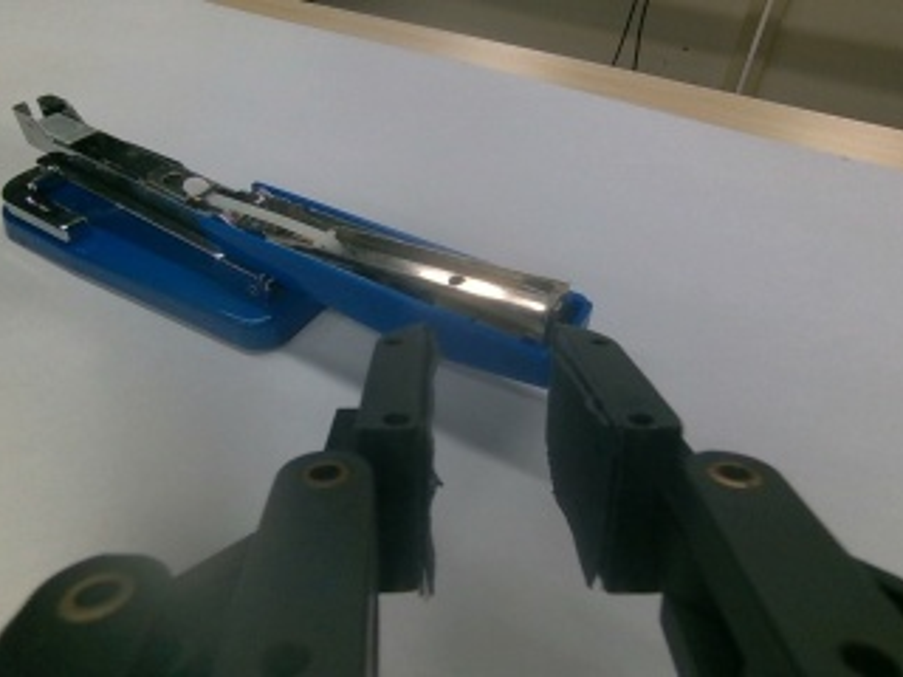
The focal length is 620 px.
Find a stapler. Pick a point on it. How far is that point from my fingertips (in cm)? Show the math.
Where the fingertips would meet: at (485, 373), depth ≈ 11.2 cm
Stapler: at (235, 260), depth ≈ 18.3 cm
Ahead = object depth - fingertip depth = 18.3 - 11.2 = 7.1 cm
Right of the fingertips ≈ -6.9 cm
Down from the fingertips ≈ -2.9 cm
Total distance = √(ahead² + right² + down²) = √(7.1² + (-6.9)² + (-2.9)²) = 10.3 cm
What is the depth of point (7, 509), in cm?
14.6
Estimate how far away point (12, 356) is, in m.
0.18
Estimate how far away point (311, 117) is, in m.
0.30
